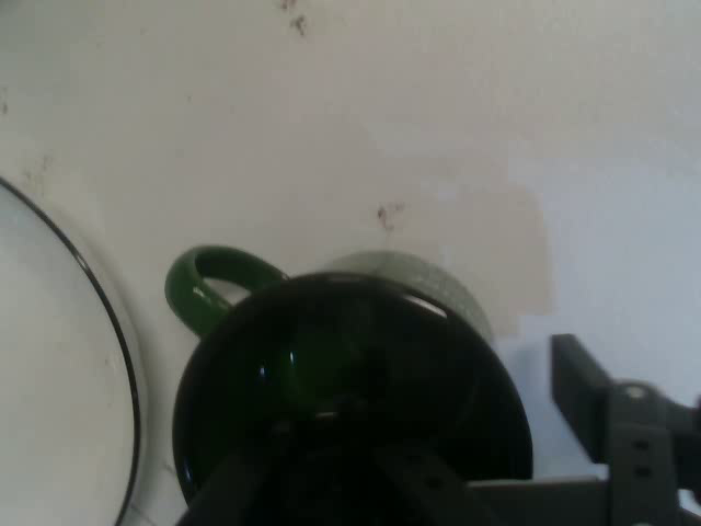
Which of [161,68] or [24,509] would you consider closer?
[161,68]

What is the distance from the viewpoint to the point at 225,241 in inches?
9.62

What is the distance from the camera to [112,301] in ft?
0.81

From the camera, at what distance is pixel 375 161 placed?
233 millimetres

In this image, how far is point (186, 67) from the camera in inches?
9.31

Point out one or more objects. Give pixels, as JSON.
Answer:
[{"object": "mug", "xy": [351, 384]}]

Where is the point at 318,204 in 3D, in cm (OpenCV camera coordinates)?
(-1.2, -2.1, 23.8)

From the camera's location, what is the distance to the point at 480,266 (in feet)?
0.77

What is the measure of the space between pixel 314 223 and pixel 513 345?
3.30 inches

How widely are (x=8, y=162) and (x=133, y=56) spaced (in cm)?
6.4

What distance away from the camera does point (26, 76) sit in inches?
9.72

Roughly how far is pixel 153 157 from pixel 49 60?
0.05 metres

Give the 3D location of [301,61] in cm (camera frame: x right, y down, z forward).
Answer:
(-1.7, -6.9, 23.0)

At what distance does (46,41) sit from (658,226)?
0.738ft

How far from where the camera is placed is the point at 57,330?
0.26 meters

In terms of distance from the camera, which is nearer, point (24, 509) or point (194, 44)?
point (194, 44)

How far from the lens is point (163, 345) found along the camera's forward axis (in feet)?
0.84
